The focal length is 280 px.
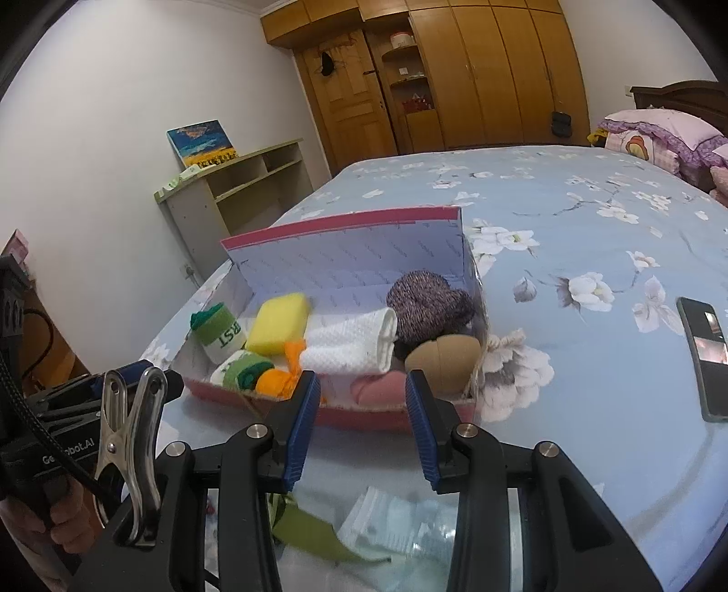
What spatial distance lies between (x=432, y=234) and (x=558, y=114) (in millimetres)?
2845

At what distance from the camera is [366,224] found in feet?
0.842

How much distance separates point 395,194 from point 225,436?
0.590 meters

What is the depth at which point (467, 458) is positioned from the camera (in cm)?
6.9

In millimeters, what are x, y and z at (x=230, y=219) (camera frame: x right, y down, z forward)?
(-915, -591, 1691)

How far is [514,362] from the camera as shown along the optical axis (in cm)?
19.5

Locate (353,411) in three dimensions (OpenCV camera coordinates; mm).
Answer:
(-6, 64, 162)

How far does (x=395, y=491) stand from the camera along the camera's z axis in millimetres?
154

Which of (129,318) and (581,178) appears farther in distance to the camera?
(129,318)

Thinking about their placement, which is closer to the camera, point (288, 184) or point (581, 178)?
point (581, 178)

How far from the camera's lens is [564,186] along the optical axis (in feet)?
1.600

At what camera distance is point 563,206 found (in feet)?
1.328

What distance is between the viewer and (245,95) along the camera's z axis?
174.4 cm

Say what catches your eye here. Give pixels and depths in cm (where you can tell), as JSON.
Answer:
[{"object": "red-edged cardboard box", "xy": [346, 255], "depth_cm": 29.2}, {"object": "green strip", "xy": [310, 531], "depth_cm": 11.5}, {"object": "phone", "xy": [703, 355]}]

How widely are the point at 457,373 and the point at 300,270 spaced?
0.217m

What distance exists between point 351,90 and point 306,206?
2.841 meters

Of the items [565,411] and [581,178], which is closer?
[565,411]

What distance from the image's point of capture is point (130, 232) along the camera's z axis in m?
1.027
